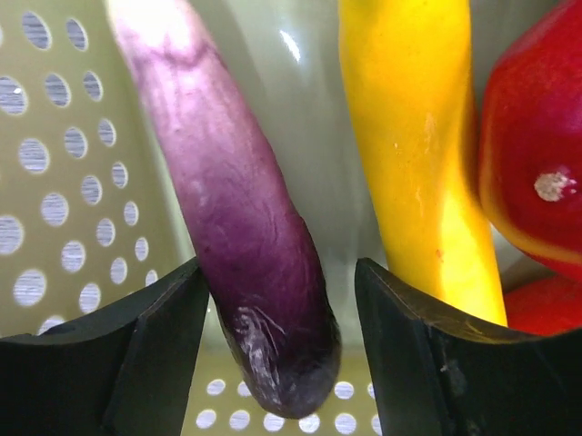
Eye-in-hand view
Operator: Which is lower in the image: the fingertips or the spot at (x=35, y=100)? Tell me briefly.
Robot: In the image, the fingertips appear lower than the spot at (x=35, y=100).
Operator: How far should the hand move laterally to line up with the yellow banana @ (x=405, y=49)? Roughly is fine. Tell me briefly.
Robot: Taken left-right from the claw, the yellow banana @ (x=405, y=49) is located 3 cm right.
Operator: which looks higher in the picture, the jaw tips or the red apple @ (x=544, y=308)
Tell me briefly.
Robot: In the picture, the jaw tips appear higher than the red apple @ (x=544, y=308).
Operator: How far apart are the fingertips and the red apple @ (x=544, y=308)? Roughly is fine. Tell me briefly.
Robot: The Euclidean distance from the gripper fingertips to the red apple @ (x=544, y=308) is 10 cm.
